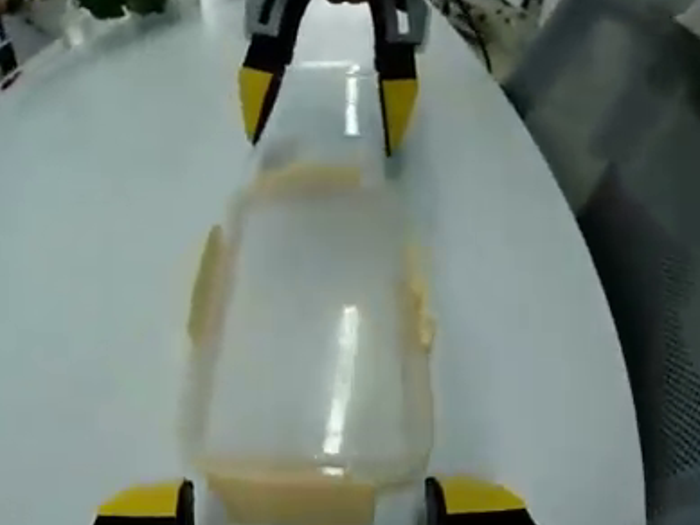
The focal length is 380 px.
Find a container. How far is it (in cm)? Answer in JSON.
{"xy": [308, 403], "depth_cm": 16.6}
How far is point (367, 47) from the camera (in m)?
0.389
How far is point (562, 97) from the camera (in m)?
0.269
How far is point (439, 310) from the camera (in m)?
0.187
